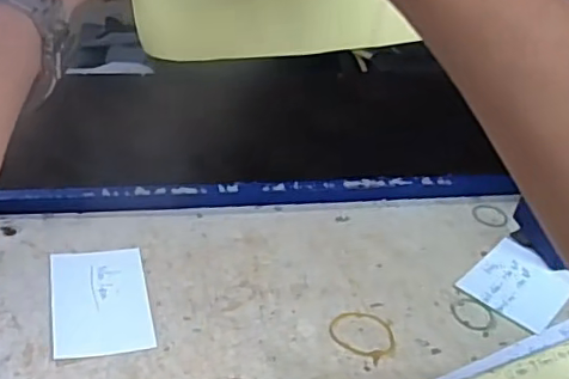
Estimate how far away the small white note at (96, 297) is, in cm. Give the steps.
Opposite edges: (103, 251), (103, 356)
Actual size ≈ 7.1 cm
Size in the image = 356 - 251 = 105 px
Focal length ≈ 670 px
Distance from the camera = focal length · actual size / size in the image = 670 · 7.1 / 105 = 45.3 cm
